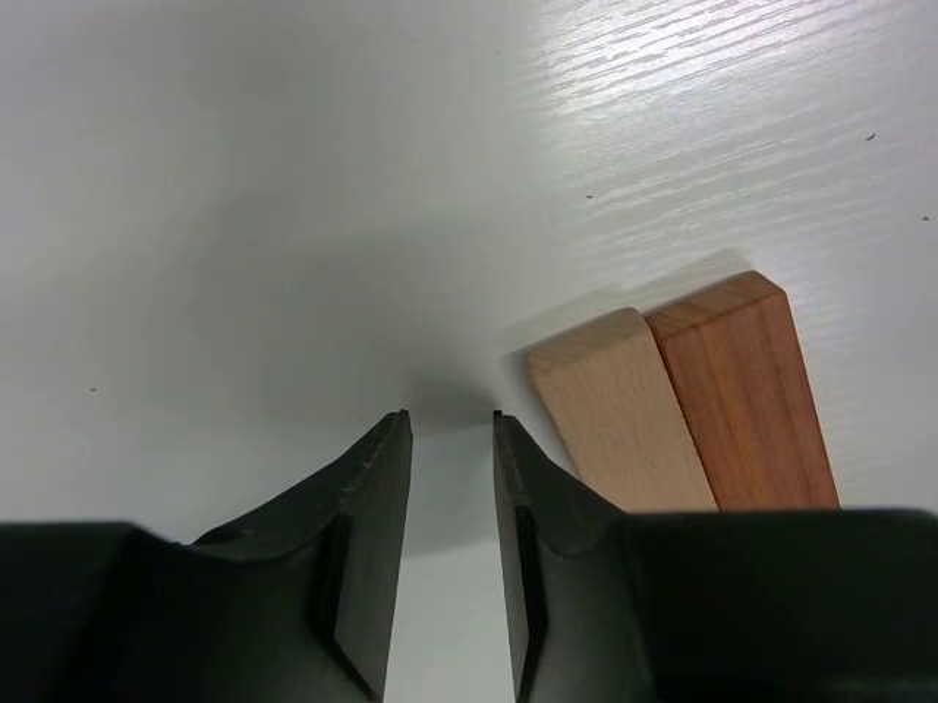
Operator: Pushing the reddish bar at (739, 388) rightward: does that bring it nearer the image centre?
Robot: no
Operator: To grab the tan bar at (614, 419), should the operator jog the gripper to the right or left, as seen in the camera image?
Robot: right
